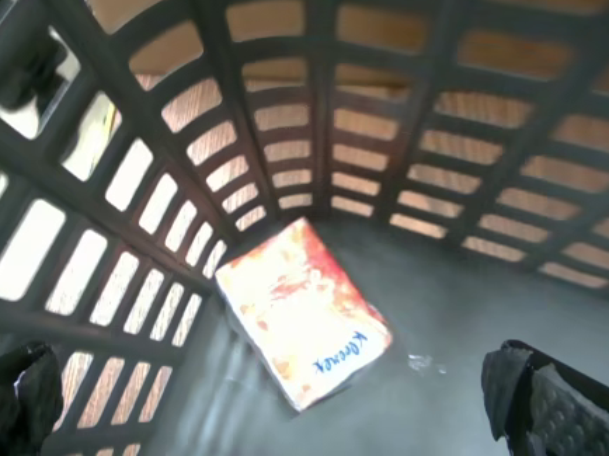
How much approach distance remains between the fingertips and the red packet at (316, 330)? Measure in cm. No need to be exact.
About 9 cm
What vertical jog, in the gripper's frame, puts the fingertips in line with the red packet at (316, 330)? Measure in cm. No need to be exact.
Down by 7 cm
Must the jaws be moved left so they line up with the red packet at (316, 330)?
No
